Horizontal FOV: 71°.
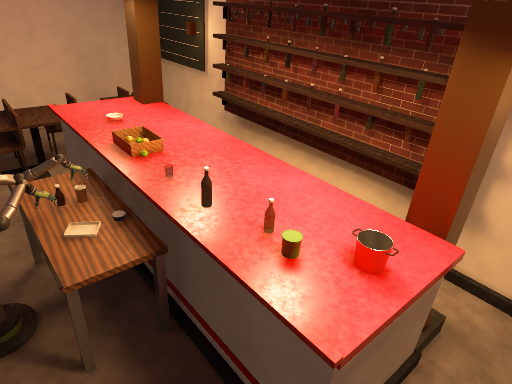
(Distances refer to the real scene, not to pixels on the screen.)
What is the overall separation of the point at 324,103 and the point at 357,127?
516mm

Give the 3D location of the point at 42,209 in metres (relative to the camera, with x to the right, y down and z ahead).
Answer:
(-1.724, 0.141, 2.895)

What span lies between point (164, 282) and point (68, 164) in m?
1.206

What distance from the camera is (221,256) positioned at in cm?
205.7

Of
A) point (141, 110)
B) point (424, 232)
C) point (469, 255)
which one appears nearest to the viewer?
point (424, 232)

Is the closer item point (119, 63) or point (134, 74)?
point (134, 74)

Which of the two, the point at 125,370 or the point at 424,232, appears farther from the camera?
the point at 125,370

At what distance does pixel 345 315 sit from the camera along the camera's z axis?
175.0 centimetres

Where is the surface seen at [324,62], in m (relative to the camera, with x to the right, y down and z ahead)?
(0.766, -1.449, 4.009)

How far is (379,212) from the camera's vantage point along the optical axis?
8.672 feet

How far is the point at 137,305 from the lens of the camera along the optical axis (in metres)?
3.174

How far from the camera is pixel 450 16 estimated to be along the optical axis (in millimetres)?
2943

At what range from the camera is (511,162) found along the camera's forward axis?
3.055 m

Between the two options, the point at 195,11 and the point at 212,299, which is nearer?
the point at 212,299

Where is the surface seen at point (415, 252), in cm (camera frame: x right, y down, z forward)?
(99.5, 37.8, 223.7)

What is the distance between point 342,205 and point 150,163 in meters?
1.679

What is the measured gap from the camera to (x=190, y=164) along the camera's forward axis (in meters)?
3.183

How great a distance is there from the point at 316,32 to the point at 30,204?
3.313 meters

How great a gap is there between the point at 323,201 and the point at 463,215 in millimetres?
960

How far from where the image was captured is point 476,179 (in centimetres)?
232.9

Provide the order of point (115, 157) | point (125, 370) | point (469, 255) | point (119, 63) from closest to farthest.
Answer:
point (125, 370)
point (115, 157)
point (469, 255)
point (119, 63)

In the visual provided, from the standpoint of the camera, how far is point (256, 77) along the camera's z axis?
4532 mm

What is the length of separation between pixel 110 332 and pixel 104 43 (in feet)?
19.905
